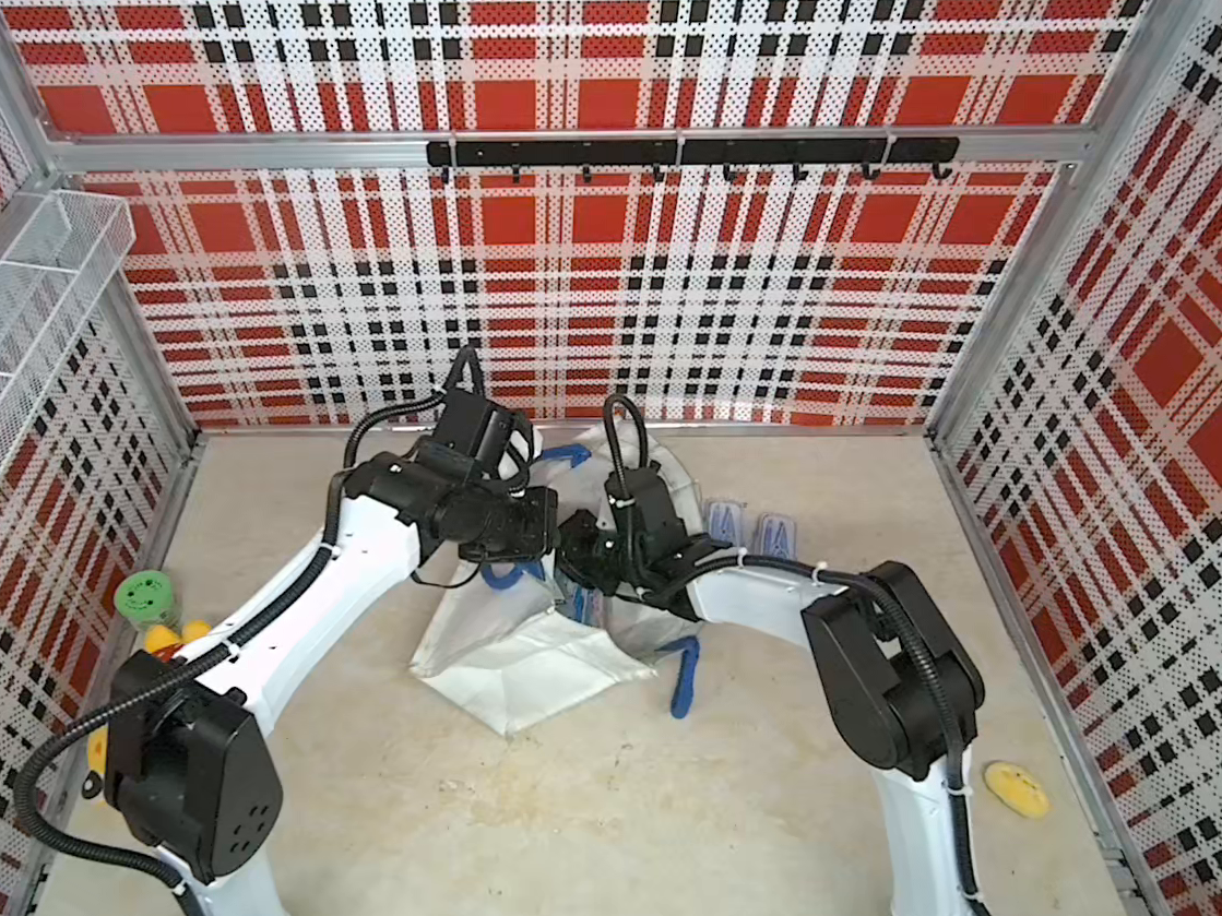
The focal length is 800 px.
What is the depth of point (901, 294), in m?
1.094
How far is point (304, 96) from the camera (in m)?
0.884
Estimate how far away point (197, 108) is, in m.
0.889
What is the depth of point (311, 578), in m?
0.529
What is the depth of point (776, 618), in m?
0.652
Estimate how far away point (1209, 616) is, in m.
0.787
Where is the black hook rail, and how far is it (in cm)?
(585, 154), 88.5 cm
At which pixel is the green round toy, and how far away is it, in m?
(145, 596), 0.995 m
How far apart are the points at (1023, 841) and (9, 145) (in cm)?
133.6
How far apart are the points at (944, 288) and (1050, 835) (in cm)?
68.7
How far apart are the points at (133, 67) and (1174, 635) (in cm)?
124.8
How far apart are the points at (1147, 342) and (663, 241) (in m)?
0.549
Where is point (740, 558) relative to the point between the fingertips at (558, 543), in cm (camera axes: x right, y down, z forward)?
15.5, 0.7, -13.7
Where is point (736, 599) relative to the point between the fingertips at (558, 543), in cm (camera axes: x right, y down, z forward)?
15.0, 4.3, -14.2
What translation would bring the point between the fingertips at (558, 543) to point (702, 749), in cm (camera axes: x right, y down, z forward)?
16.8, 24.0, 7.6
